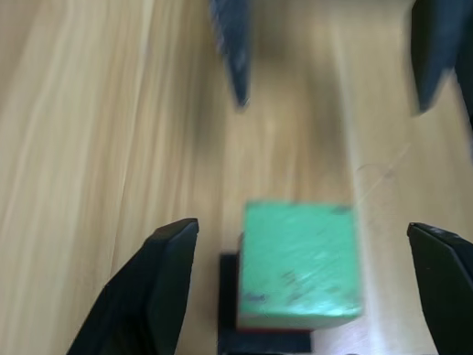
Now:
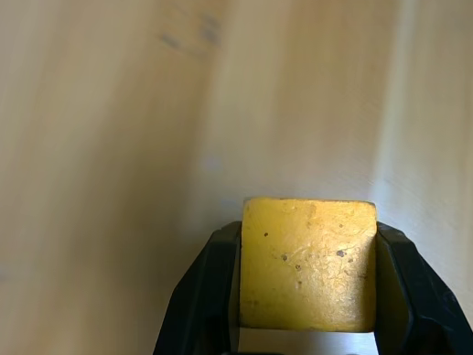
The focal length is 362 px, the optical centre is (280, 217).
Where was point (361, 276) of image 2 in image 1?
moved
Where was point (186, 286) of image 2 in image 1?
on the gripper
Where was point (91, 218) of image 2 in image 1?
out of view
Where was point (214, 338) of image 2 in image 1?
on the gripper
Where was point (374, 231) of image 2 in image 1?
moved
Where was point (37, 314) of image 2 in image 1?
out of view
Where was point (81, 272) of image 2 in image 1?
out of view
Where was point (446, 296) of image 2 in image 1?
on the gripper
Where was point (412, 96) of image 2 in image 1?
out of view
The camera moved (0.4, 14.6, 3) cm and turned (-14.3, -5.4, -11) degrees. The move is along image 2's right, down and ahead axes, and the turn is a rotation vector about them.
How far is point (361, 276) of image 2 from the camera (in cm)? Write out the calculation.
Same point in image 1: it moved, so can't triangulate
Depth ≈ 10.4 cm
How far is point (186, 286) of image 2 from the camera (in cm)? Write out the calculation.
Same point in image 1: it moves with the camera, so can't triangulate
Depth ≈ 8.7 cm
